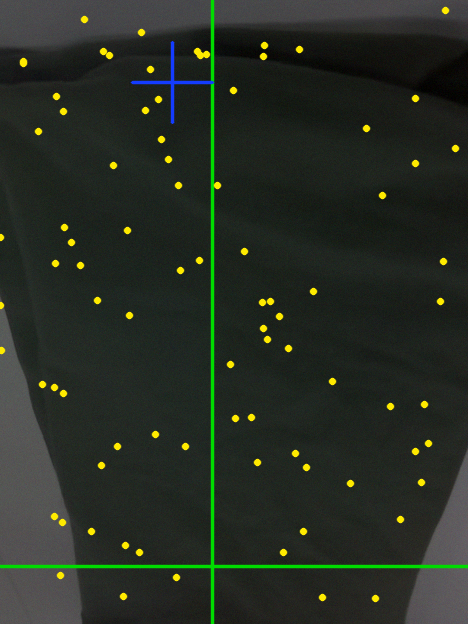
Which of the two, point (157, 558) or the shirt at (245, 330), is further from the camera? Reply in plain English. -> Between point (157, 558) and the shirt at (245, 330), the more distant from the lens is point (157, 558).
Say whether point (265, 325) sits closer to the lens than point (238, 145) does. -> No
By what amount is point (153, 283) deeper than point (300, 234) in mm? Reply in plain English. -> Relative to point (300, 234), point (153, 283) is further back by 40mm.
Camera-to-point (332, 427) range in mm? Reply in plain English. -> Point (332, 427) lies at roughly 285mm from the camera.
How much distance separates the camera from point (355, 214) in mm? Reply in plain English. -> Relative to the camera, point (355, 214) sits at a depth of 219mm.
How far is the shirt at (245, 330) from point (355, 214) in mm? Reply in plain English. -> As the crow flies, the shirt at (245, 330) to point (355, 214) is 78mm.
